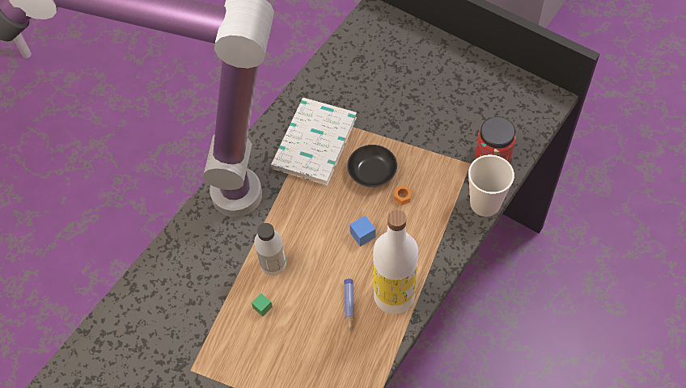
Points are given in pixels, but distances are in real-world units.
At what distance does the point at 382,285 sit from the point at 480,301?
0.817 meters

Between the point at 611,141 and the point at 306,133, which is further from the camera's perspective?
the point at 611,141

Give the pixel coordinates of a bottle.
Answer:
[395,266]

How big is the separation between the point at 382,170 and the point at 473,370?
68.9 centimetres

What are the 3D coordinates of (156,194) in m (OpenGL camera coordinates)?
(-0.520, -0.001, -2.549)

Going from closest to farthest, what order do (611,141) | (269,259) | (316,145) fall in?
1. (269,259)
2. (316,145)
3. (611,141)

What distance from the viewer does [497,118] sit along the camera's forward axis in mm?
1782

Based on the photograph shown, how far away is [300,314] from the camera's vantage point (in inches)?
66.61

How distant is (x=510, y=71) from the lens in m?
1.958

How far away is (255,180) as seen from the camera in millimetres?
1802

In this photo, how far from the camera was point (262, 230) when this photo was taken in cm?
162.9

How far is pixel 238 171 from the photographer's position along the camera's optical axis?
1671mm

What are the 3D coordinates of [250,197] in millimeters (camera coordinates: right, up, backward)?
(-181, -7, -1782)

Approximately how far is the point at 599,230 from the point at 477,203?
0.829 meters

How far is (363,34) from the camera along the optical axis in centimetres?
202.4

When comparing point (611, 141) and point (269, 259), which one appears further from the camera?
point (611, 141)

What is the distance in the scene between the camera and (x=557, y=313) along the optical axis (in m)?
2.330

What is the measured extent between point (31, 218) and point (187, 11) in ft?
4.448
